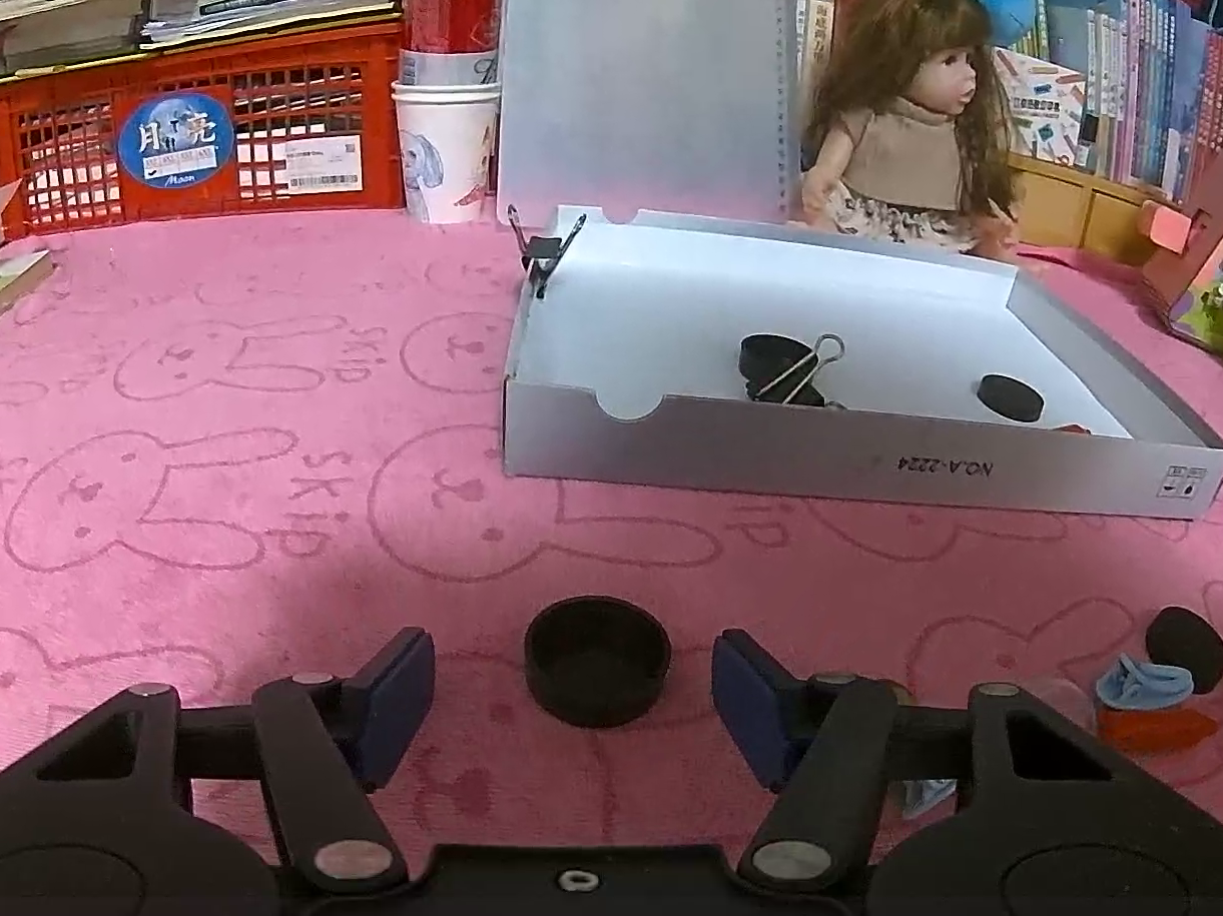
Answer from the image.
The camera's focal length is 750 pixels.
[INFO] required jaw opening for the black round cap at (598, 660): 33 mm.
[INFO] the red crate at (191, 123) distance from the black binder clip at (787, 369): 484 mm.
[INFO] more distant of the white shallow box at (863, 468) / the red crate at (191, 123): The red crate.
[INFO] closer: the cup at (446, 93) or the black round cap at (598, 660): The black round cap.
[INFO] estimated 3D distance, the white shallow box at (863, 468) to the black round cap at (598, 660): 116 mm.
